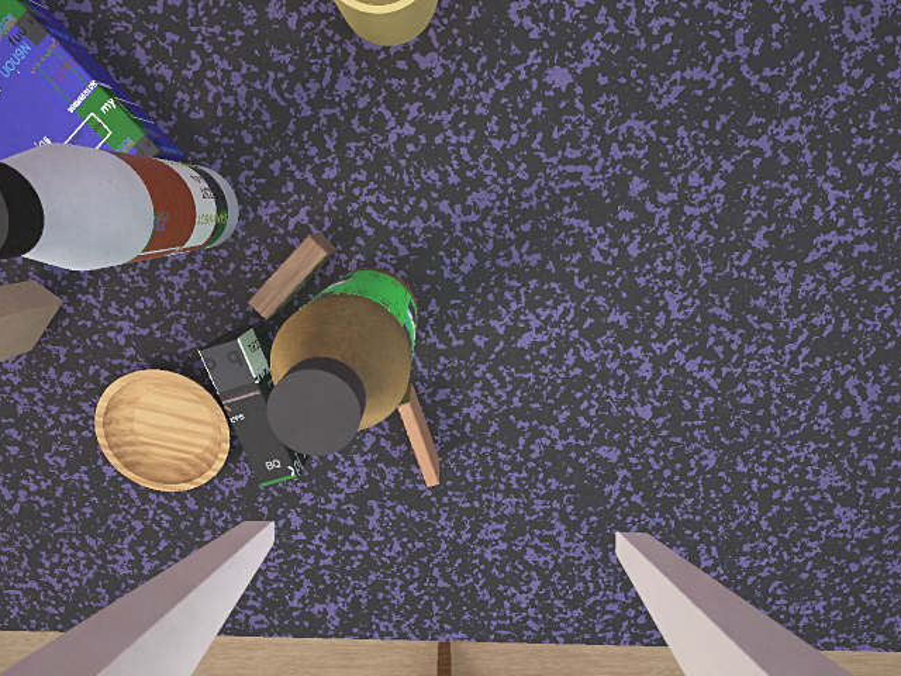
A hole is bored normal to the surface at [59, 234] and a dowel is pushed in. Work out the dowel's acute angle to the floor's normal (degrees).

71°.

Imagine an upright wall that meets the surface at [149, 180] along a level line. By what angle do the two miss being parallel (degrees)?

0°.

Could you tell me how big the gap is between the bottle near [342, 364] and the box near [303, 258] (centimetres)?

1.2 cm.

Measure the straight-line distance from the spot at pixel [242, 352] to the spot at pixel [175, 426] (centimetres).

9.6 cm.

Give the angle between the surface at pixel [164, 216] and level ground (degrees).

90°.

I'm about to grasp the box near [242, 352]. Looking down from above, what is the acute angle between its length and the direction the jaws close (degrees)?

72°.

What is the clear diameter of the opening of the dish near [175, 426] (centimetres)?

7.3 cm.

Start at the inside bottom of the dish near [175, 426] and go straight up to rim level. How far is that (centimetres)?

1.3 cm.

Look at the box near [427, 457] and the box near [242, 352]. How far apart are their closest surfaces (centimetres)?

6.7 cm.

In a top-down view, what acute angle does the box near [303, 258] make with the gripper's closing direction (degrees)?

46°.

